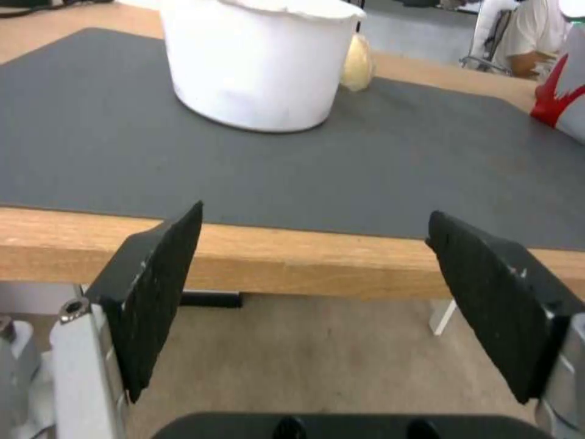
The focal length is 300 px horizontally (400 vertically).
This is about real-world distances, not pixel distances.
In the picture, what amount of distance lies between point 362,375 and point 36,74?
1.06 metres

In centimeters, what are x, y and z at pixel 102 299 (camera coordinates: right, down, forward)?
(-4.9, 1.5, 7.5)

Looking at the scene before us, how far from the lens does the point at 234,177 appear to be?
24.7cm

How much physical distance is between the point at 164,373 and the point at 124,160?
86.7cm

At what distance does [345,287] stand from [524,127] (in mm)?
474

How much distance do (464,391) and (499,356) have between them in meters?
1.23

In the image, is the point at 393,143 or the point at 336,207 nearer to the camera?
the point at 336,207

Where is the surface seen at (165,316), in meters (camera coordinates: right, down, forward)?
(-0.041, 0.023, 0.095)

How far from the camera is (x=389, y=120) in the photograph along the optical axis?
0.40 meters

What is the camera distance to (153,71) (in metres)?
0.38

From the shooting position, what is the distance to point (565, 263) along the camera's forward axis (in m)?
0.25

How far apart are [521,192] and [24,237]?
43.6 cm

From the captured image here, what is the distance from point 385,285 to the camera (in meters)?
0.22

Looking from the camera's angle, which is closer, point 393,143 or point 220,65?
point 220,65

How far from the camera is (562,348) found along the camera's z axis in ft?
0.24

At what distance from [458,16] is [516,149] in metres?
3.10

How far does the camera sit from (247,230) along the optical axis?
0.684ft

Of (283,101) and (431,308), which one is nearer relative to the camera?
(283,101)

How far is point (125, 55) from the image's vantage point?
40.9 centimetres

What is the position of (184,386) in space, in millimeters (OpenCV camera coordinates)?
(-341, 391, 934)

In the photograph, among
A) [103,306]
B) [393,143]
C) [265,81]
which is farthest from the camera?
[393,143]

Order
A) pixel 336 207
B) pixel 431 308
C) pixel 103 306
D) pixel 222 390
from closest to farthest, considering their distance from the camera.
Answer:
pixel 103 306 < pixel 336 207 < pixel 222 390 < pixel 431 308

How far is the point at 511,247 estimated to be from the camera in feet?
0.31
